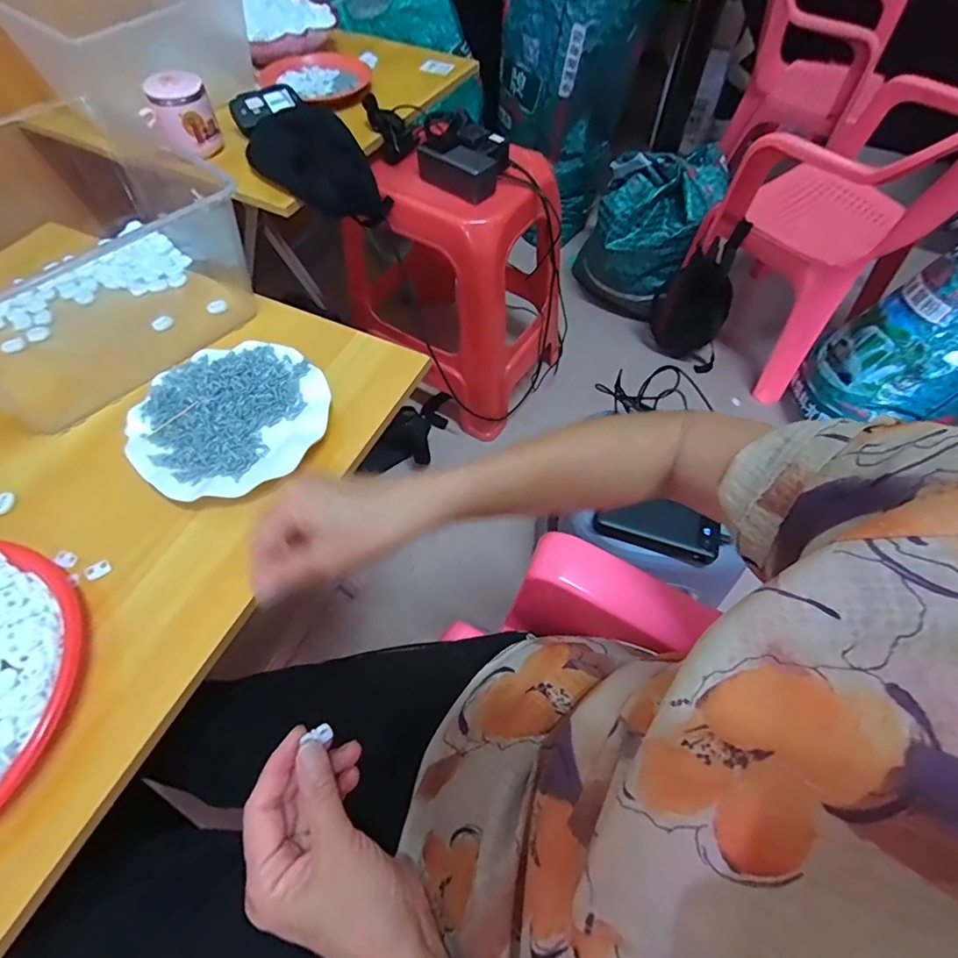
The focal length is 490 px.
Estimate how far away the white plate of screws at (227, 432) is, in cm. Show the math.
Endpoints: (125, 425), (328, 424)
Real size ≈ 20.2 cm
Apparent size = √((328 − 125)² + (425 − 424)²) = 203 px
Depth = focal length × real size / apparent size = 490 × 20.2 / 203 = 48.8 cm
